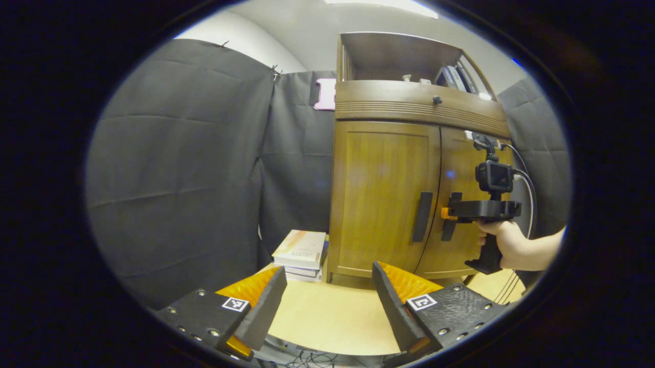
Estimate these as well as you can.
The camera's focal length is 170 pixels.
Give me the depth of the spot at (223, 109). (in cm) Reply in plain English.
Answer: From where the picture was taken, the spot at (223, 109) is about 77.1 cm away.
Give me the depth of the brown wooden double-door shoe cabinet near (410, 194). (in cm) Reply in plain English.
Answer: From where the picture was taken, the brown wooden double-door shoe cabinet near (410, 194) is about 43.8 cm away.
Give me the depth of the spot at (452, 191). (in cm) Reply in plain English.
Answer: From where the picture was taken, the spot at (452, 191) is about 39.0 cm away.
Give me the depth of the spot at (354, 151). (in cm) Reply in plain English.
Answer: From where the picture was taken, the spot at (354, 151) is about 47.5 cm away.
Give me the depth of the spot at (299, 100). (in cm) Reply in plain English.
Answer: From where the picture was taken, the spot at (299, 100) is about 114.1 cm away.
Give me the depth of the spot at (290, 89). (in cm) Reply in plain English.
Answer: From where the picture was taken, the spot at (290, 89) is about 114.7 cm away.
